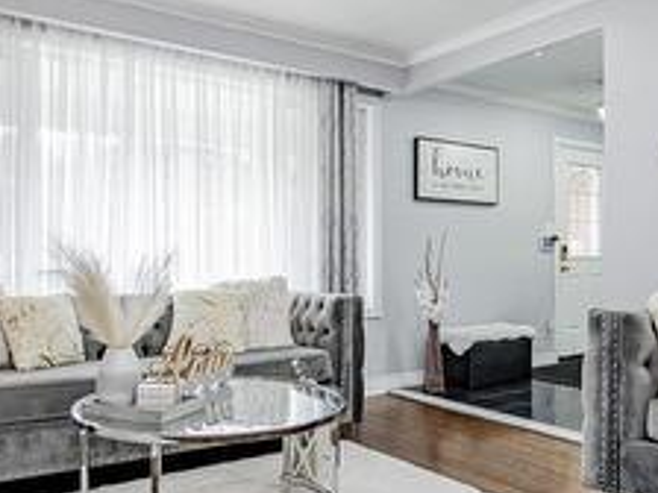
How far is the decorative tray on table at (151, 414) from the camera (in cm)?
205.3
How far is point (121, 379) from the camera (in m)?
2.281
